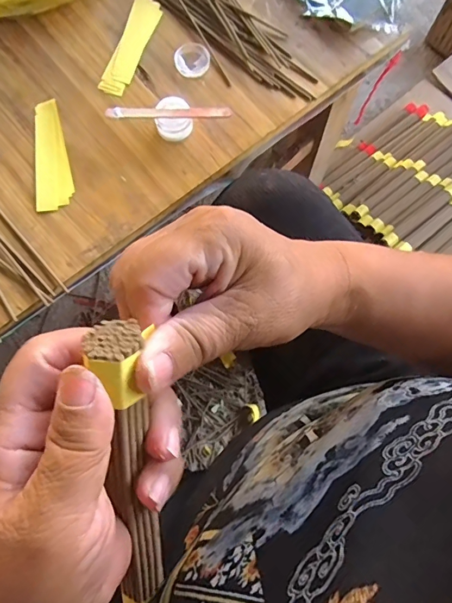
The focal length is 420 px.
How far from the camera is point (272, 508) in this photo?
0.21m

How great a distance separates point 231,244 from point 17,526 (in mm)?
119

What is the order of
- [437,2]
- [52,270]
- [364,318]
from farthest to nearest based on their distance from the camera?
[437,2], [52,270], [364,318]

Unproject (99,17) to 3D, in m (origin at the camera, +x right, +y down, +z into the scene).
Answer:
(-0.143, -0.321, 0.477)

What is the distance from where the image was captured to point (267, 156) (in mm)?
909

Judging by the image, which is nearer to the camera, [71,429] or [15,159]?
[71,429]

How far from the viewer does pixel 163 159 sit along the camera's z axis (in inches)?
16.99

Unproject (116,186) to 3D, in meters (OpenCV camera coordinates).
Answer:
(-0.109, -0.115, 0.423)

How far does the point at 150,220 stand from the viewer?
0.42 m

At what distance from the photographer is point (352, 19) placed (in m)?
0.45

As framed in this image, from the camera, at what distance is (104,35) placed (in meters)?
0.47

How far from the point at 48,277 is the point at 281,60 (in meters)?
0.34

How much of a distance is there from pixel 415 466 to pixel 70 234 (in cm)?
35.1

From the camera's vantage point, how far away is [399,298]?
8.87 inches

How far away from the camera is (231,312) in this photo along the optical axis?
0.17 metres

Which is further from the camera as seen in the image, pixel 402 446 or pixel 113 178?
pixel 113 178

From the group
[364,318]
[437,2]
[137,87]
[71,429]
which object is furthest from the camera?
[437,2]

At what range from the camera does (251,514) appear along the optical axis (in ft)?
0.72

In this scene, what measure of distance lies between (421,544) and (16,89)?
20.48 inches

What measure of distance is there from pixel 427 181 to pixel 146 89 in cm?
54.6

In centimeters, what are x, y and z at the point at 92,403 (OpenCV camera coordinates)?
(-4.5, 3.4, 14.2)

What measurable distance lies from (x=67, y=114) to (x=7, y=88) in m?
0.07

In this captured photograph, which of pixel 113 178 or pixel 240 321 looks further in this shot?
pixel 113 178
